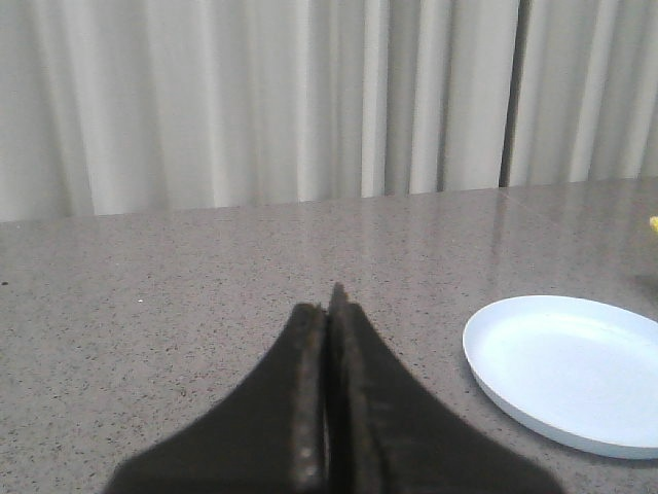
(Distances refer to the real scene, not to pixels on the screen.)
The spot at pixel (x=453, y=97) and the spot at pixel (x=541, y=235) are 28 centimeters apart.
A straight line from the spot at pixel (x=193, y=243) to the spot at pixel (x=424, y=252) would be 30 centimeters long.
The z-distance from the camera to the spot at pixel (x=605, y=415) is 36 centimeters.
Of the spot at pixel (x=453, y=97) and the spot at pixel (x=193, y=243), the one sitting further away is the spot at pixel (x=453, y=97).
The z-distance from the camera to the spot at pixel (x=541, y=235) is 66 centimeters.
